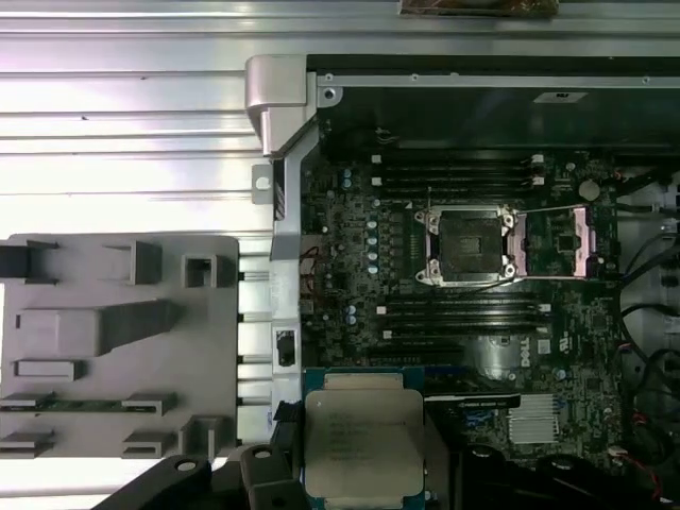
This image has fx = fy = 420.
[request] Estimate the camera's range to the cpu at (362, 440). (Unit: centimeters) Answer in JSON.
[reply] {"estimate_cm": 14.6}
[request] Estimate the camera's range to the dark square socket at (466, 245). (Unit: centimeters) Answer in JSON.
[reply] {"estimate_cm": 39.0}
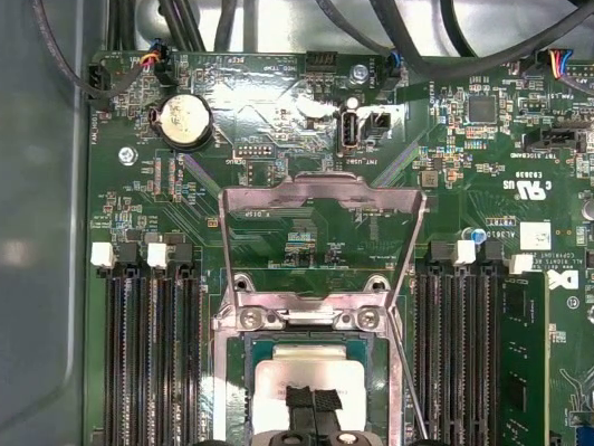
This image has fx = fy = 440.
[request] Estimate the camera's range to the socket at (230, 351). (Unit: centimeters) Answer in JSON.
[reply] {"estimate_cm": 17.6}
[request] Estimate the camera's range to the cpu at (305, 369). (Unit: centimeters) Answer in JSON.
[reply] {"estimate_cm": 17.0}
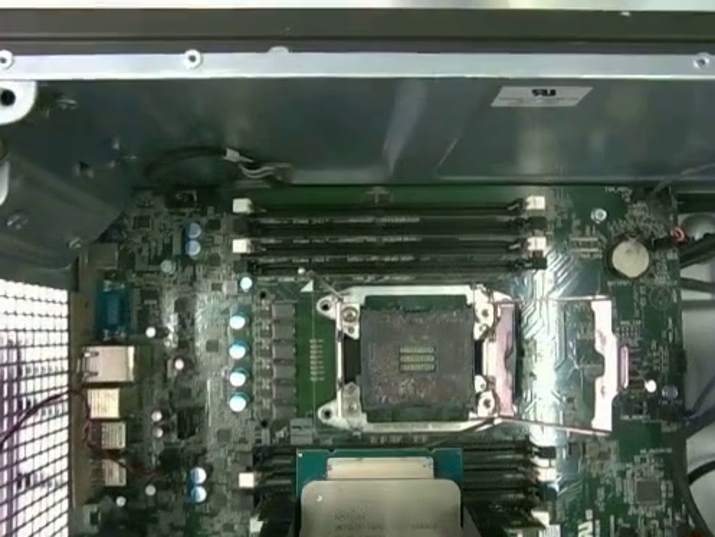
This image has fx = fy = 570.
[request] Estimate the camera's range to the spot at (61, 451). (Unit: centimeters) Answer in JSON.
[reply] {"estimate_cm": 24.2}
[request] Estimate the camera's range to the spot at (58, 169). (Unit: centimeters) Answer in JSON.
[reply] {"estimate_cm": 19.4}
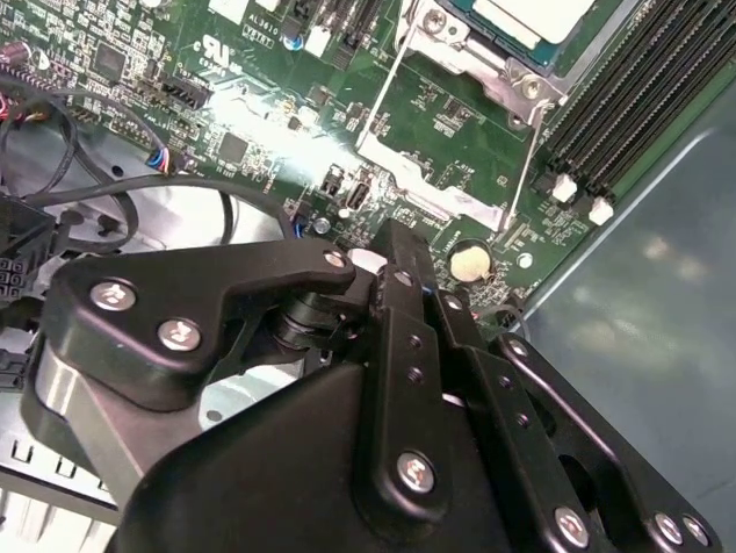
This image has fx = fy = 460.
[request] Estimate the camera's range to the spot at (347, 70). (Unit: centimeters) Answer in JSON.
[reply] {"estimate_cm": 18.7}
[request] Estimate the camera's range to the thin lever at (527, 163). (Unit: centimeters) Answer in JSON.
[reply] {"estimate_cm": 20.2}
